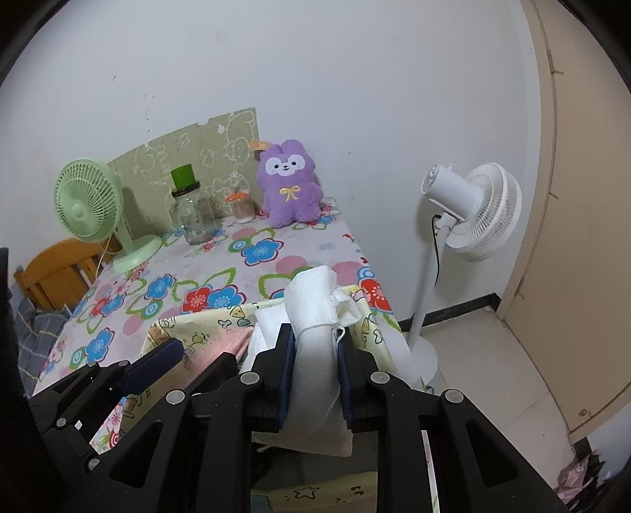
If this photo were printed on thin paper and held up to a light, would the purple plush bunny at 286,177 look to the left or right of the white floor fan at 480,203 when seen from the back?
right
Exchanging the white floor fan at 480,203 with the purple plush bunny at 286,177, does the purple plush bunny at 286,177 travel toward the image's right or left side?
right
